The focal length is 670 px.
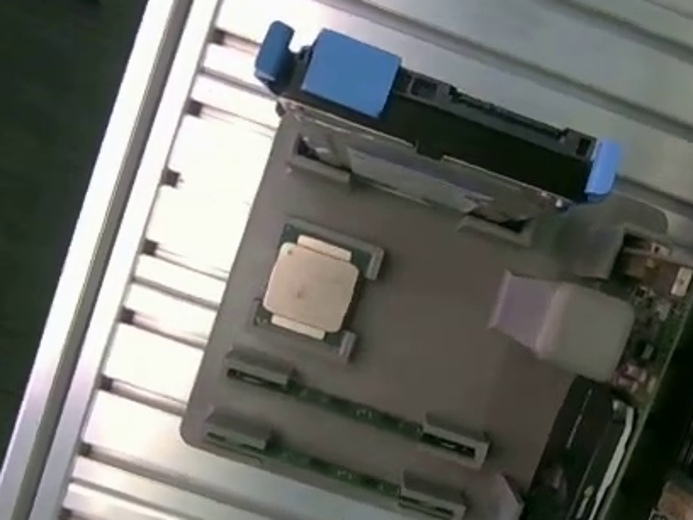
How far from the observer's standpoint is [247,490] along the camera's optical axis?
37.4 centimetres

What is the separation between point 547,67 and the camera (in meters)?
0.37

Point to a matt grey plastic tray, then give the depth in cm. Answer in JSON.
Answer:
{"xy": [442, 318], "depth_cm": 35.9}

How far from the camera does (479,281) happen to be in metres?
0.36

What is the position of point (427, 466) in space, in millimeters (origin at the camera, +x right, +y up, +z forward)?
(45, -114, 360)

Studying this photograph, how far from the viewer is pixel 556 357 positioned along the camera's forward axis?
0.22 m

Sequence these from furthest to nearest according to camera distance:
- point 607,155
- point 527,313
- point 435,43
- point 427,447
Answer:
point 435,43 > point 427,447 > point 527,313 > point 607,155

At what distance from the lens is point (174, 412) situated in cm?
37.8

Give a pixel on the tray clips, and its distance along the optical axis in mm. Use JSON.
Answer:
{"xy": [452, 440], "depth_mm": 344}

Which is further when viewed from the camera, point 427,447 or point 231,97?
point 231,97

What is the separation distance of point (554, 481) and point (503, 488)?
1.74 inches

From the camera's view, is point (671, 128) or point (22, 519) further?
point (22, 519)

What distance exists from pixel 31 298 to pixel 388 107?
3.856ft

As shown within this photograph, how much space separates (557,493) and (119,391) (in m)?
0.24

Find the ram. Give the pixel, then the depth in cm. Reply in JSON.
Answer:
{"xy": [355, 408], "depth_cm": 35.8}

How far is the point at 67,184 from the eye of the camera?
1.23m

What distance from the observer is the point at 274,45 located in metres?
0.21

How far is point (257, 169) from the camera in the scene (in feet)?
1.22

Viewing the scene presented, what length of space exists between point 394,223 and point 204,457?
169 millimetres

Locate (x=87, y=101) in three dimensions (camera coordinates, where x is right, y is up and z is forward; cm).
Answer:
(-44.9, 27.5, 122.8)
